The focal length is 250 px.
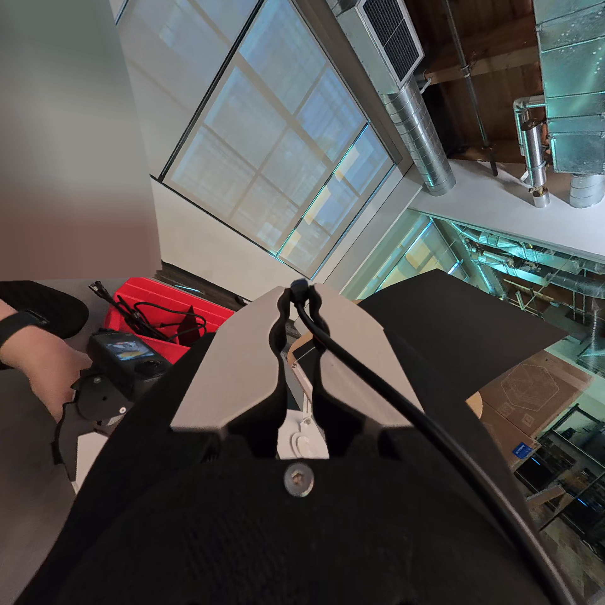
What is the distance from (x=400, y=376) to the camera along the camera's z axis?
0.08 m

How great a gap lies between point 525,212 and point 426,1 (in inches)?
83.18

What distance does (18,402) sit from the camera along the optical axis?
1.018 feet

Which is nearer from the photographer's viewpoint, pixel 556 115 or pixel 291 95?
pixel 556 115

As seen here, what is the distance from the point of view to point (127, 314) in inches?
18.69

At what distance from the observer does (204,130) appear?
2501mm

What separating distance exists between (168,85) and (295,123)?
1.25m

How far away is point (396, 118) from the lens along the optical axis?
2576 millimetres

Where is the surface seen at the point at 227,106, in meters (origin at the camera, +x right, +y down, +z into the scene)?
(-0.732, -1.927, 2.494)

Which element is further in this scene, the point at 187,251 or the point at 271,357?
the point at 187,251

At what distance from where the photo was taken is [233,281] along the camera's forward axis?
3304 mm

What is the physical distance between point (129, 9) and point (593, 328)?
684.1 cm

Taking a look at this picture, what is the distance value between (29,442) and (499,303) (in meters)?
0.77

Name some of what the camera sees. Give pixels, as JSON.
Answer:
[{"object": "black usb-c cable", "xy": [376, 383]}, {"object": "red bin", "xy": [163, 315]}]

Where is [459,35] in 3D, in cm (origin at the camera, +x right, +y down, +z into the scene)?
(142.8, -243.5, 231.2)

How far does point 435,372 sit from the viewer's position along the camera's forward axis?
0.259ft

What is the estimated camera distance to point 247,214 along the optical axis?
10.030ft

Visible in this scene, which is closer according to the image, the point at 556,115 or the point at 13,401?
the point at 13,401
